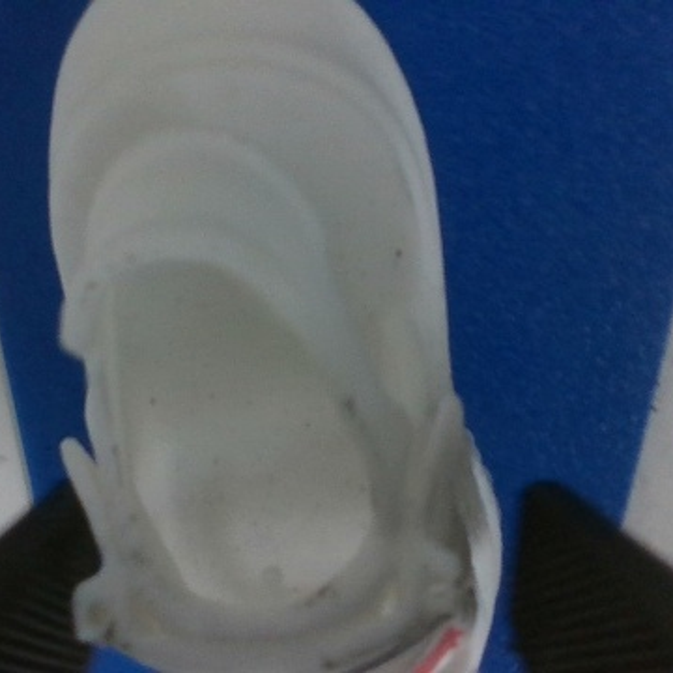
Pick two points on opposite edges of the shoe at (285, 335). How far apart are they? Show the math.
Real span ≈ 5.9 cm
Edge pixels: (62, 347), (445, 328)
Span in pixels = √((445 − 62)² + (347 − 328)²) = 383 px
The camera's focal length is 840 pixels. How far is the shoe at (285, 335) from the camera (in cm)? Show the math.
Depth = focal length × real span ÷ span in pixels = 840 × 5.9 ÷ 383 = 12.9 cm
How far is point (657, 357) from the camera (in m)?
0.134
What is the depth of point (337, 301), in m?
0.126
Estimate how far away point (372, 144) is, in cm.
11.8
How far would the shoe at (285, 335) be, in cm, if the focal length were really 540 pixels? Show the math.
Depth = focal length × real span ÷ span in pixels = 540 × 5.9 ÷ 383 = 8.3 cm
